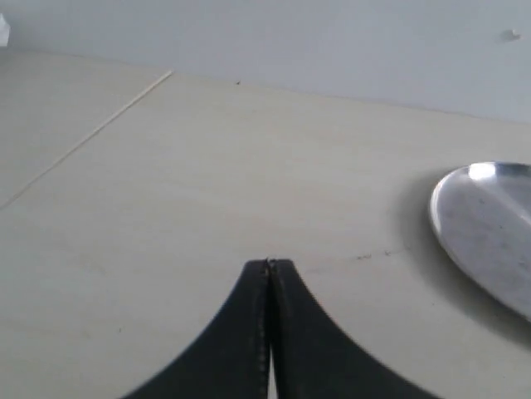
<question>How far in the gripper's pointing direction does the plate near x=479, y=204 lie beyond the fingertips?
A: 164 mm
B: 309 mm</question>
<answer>B</answer>
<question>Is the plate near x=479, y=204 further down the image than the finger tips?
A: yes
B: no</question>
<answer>B</answer>
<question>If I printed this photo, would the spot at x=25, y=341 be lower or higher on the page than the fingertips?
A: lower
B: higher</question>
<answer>A</answer>
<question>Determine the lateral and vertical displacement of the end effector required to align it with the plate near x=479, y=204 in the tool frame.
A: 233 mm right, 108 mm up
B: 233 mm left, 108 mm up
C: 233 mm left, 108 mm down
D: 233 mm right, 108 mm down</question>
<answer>D</answer>
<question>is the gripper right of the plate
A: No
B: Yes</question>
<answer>A</answer>
